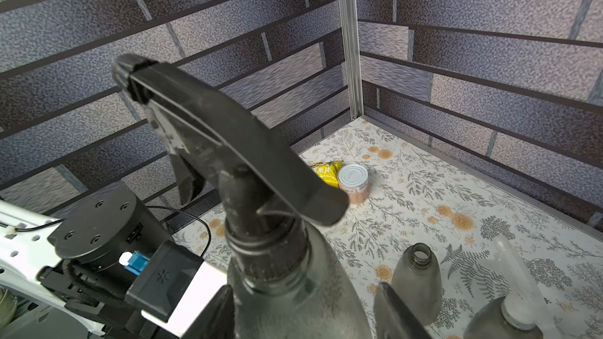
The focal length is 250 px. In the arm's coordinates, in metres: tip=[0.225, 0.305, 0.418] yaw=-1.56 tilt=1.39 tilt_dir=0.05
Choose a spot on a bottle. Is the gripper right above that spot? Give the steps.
Bottle: at (508, 330)
Where the gripper would land: below the picture
Gap right in the picture: about 0.188 m
Gap up in the picture: about 0.071 m
Picture right, in the arm's axes = (cos(yaw), sin(yaw)) = (cos(-1.56), sin(-1.56)) = (0.011, -1.000)
Picture up, in the arm's axes = (-sin(yaw), cos(yaw)) = (1.000, 0.011)
Move = gap right * picture right + gap up * picture up = 0.188 * (0.011, -1.000) + 0.071 * (1.000, 0.011) = (0.073, -0.187) m
New position = tip + move = (0.225, 0.305) + (0.073, -0.187) = (0.298, 0.118) m
Length of the move = sqrt(0.073^2 + (-0.187)^2) = 0.201 m
Lined up (within 0.02 m)? 0.201 >= 0.02, so no
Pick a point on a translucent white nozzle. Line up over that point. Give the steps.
Translucent white nozzle: at (526, 307)
Where the gripper would land: below the picture
Gap right in the picture: about 0.197 m
Gap up in the picture: about 0.077 m
Picture right, in the arm's axes = (cos(yaw), sin(yaw)) = (cos(-1.56), sin(-1.56)) = (0.011, -1.000)
Picture up, in the arm's axes = (-sin(yaw), cos(yaw)) = (1.000, 0.011)
Move = gap right * picture right + gap up * picture up = 0.197 * (0.011, -1.000) + 0.077 * (1.000, 0.011) = (0.079, -0.196) m
New position = tip + move = (0.225, 0.305) + (0.079, -0.196) = (0.304, 0.109) m
Length of the move = sqrt(0.079^2 + (-0.196)^2) = 0.211 m
Already lined up (within 0.02 m)? 0.211 >= 0.02, so no
